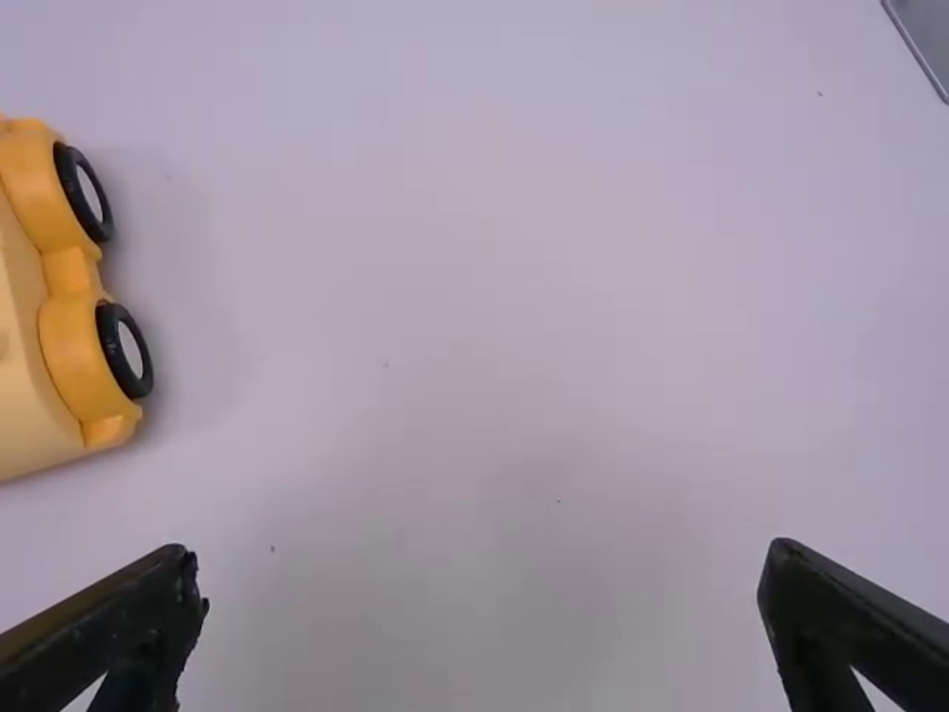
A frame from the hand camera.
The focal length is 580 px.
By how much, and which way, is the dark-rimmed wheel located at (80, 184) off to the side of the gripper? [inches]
Left by 4.2in.

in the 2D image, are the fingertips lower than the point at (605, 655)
No.

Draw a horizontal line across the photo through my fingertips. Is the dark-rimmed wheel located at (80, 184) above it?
Yes.

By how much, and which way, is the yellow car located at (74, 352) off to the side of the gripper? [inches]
Left by 3.7in.

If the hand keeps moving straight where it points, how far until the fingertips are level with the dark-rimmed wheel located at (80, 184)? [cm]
8.8cm.

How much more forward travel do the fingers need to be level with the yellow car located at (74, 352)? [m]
0.051m.

